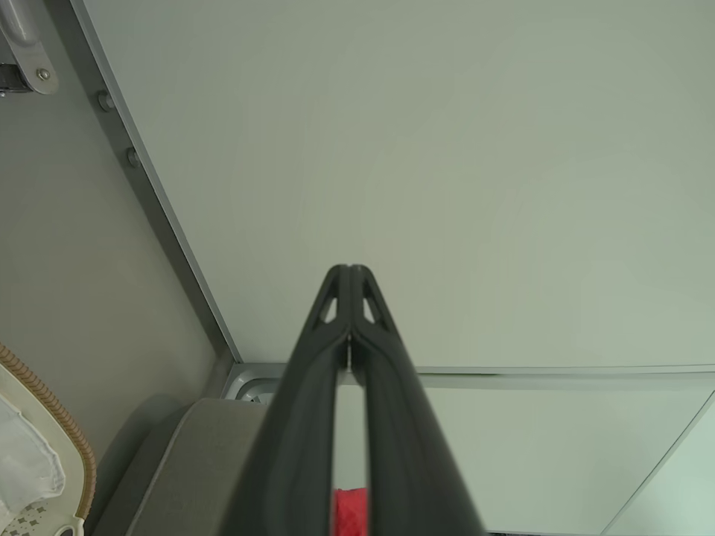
Prompt: Checking: how far is the point at (193, 41) from my camera right now in centimeters? Round it. Say it as you would aloud.
Response: Forty-eight centimetres

Prompt: between the point at (232, 89) and the point at (504, 298) which is further from camera
Response: The point at (504, 298)

Prompt: What's the distance to the point at (112, 272) from the camera position in centimeters? Round it. Say it as you would aloud.
Response: Sixty-one centimetres

Prompt: Roughly how far is the point at (535, 348) from the point at (112, 272) in the actual scene in centimeters? Round it. Say it as you would aloud.
Response: Eighty-five centimetres

Prompt: Is the point at (164, 245) in front of the point at (52, 222), as seen from the camera? Reply YES or NO.
Response: NO

Prompt: In the actual world, the point at (164, 245) is how far from the point at (52, 222) in centimeters? Round it. Say it as you would aloud.
Response: Twenty-five centimetres

Prompt: The point at (535, 348) — depth in centimeters? Round it. Say it as you would aloud.
Response: Eighty-one centimetres

